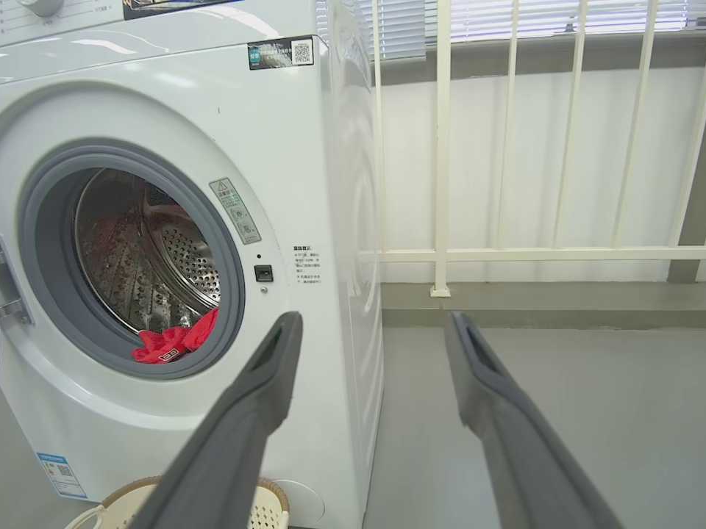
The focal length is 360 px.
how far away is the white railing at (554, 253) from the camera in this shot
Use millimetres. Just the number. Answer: 1271
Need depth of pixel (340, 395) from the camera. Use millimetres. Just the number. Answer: 473
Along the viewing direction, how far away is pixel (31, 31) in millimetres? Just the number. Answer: 405
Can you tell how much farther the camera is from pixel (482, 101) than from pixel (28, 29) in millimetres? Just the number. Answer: 808
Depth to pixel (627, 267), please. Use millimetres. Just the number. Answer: 1358
